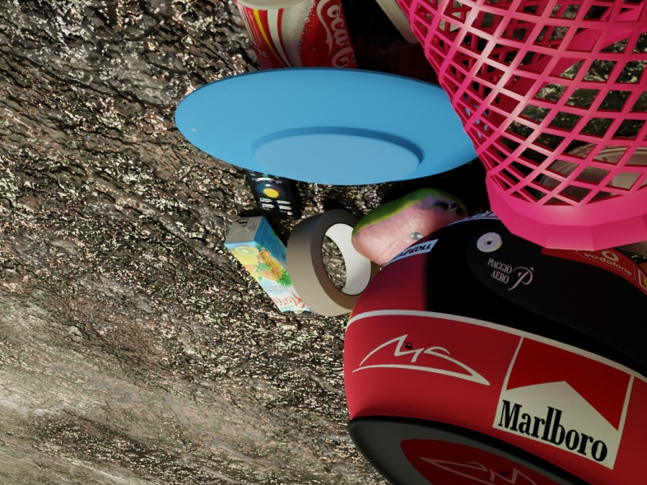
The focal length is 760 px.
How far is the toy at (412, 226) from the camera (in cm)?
66.0
